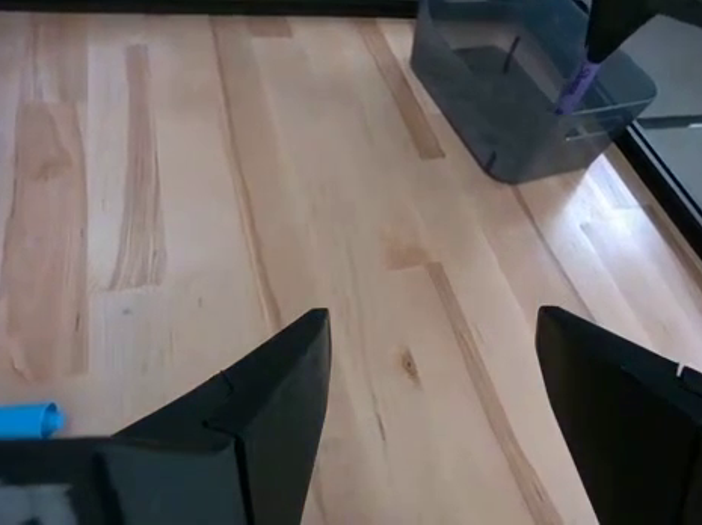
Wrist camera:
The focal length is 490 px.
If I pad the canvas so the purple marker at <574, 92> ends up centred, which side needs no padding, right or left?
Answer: Left.
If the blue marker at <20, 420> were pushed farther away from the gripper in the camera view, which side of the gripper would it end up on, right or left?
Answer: Left.
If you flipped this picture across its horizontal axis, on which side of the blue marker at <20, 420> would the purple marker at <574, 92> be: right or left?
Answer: Right.
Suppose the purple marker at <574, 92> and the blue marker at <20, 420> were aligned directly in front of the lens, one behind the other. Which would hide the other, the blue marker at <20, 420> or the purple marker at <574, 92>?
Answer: The blue marker.
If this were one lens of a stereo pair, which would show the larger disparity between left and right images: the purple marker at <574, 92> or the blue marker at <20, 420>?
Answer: The blue marker.
